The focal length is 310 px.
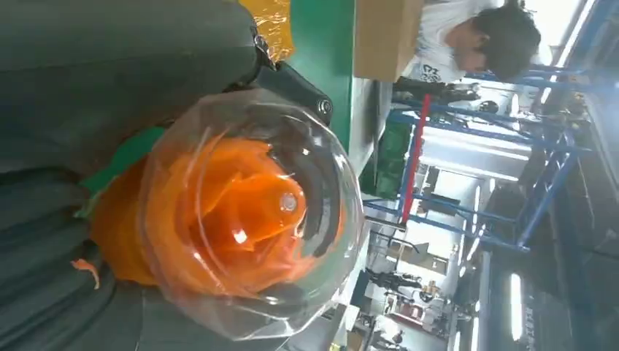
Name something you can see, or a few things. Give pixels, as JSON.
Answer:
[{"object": "person", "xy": [482, 37]}]

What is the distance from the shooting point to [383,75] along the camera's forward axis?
0.883 meters

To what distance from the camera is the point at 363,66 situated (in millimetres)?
891

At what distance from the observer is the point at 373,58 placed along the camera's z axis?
86.5 cm
